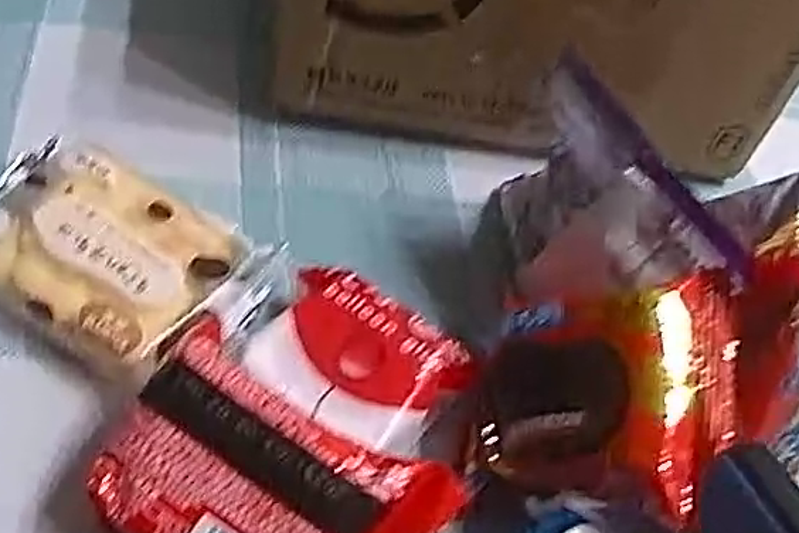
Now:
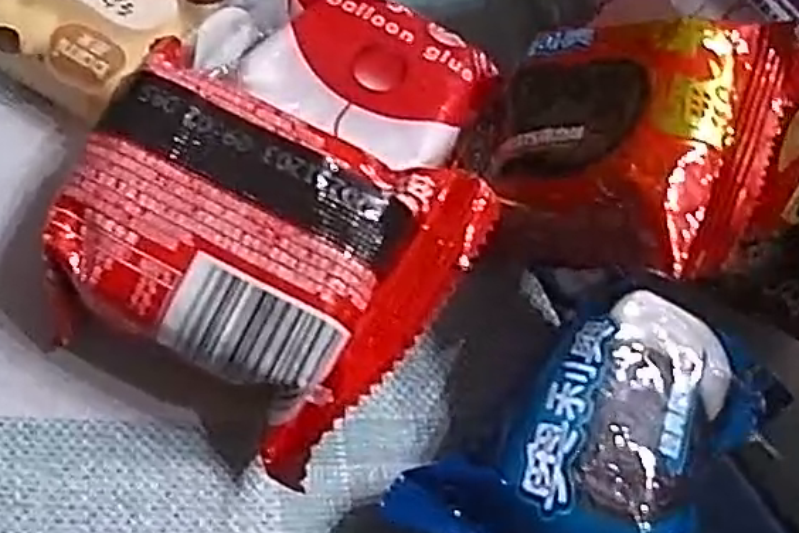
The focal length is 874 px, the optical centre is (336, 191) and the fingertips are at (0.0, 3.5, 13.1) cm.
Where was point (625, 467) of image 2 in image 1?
out of view
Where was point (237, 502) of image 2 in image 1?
out of view
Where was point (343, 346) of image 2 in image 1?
out of view
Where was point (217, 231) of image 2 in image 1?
[220, 500]
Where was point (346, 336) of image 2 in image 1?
out of view
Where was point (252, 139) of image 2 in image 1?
[257, 429]
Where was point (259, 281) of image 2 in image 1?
out of view
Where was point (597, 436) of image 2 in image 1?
out of view
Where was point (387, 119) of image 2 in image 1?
[363, 403]
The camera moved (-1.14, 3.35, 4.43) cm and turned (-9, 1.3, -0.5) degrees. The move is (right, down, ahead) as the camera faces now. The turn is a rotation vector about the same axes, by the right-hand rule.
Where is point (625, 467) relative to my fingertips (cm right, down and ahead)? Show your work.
Same point in image 1: out of view, so can't triangulate
Depth by eye ~ 15.7 cm
Right of the camera ~ 5.6 cm
Down from the camera ~ 5.3 cm
From the fingertips = (right, down, depth) - fingertips = (5.6, 5.3, 15.7) - (0.0, 3.5, 13.1) = (5.6, 1.8, 2.6) cm
Between the fingers? no
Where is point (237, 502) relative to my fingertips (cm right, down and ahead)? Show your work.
Same point in image 1: out of view, so can't triangulate
Depth by eye ~ 17.0 cm
Right of the camera ~ -2.0 cm
Down from the camera ~ 6.4 cm
From the fingertips = (right, down, depth) - fingertips = (-2.0, 6.4, 17.0) - (0.0, 3.5, 13.1) = (-2.0, 2.9, 3.9) cm
Between the fingers? no
